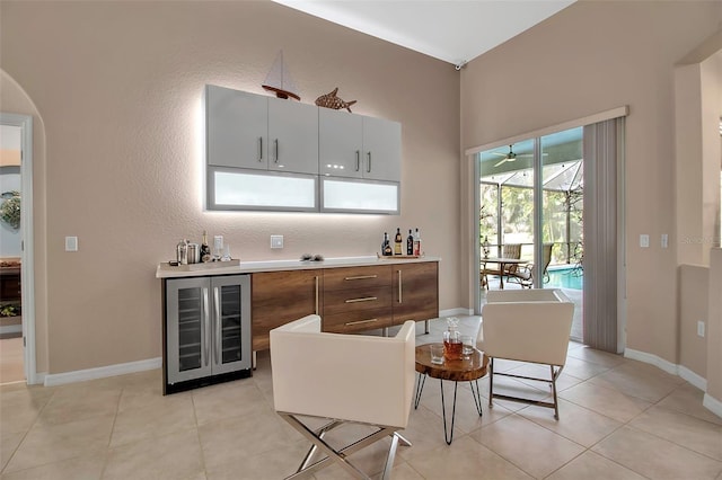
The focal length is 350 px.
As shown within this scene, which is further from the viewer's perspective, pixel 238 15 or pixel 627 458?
pixel 238 15

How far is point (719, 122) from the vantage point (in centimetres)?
303

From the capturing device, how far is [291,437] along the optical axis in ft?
6.81

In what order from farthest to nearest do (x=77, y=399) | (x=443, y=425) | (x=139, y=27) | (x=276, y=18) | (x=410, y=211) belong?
(x=410, y=211), (x=276, y=18), (x=139, y=27), (x=77, y=399), (x=443, y=425)

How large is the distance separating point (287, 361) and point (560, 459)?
154 centimetres

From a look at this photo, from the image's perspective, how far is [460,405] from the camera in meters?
2.44

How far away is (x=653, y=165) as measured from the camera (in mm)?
3160

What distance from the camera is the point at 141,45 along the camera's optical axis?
3115 mm

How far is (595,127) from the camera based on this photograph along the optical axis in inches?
142

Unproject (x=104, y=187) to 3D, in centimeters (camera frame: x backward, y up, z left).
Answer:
(-299, 44, 217)

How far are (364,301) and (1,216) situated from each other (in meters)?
5.32

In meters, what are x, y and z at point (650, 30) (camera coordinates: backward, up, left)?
(-3.18, 1.88, -2.60)

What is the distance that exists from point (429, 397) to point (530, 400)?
691 millimetres

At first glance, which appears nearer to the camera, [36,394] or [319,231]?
[36,394]

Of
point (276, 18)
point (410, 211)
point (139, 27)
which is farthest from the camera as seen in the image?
point (410, 211)

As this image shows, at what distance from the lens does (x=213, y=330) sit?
2.81 metres

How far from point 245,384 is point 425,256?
258 cm

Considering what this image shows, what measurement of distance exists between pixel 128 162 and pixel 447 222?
3828 millimetres

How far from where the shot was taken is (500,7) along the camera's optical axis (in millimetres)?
3893

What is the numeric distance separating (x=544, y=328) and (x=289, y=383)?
163cm

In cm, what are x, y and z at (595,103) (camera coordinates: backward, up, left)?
(-362, 141, -240)

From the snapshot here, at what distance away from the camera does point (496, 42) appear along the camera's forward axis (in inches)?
181
